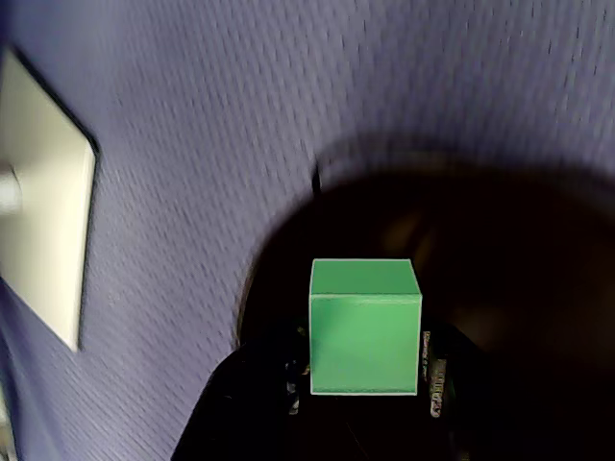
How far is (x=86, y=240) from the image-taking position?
0.298 m

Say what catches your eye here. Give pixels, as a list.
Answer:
- dark pot [500, 270]

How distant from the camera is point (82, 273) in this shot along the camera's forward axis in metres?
0.303

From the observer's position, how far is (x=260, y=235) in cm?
24.6

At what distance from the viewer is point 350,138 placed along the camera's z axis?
224 millimetres

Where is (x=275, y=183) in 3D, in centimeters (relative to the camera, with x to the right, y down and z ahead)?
(-3.2, -2.0, 23.8)

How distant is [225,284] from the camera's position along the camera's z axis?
257 mm

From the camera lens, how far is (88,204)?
0.944 ft

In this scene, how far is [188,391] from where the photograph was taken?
0.917 feet

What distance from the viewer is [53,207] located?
0.305 metres
